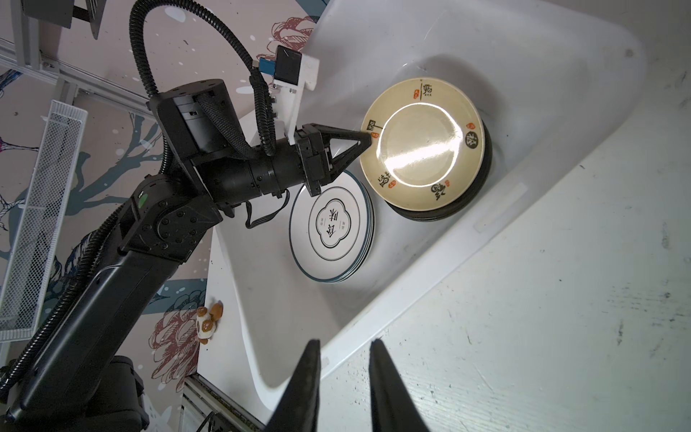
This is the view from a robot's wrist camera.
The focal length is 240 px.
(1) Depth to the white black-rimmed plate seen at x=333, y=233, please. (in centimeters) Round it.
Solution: 41 cm
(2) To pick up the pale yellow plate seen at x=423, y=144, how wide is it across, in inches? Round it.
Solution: 5 in
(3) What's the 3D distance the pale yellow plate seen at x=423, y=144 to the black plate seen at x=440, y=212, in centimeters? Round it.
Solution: 8 cm
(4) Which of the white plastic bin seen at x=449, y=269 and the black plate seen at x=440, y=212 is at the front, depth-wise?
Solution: the white plastic bin
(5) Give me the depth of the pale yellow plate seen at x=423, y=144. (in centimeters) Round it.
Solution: 31 cm
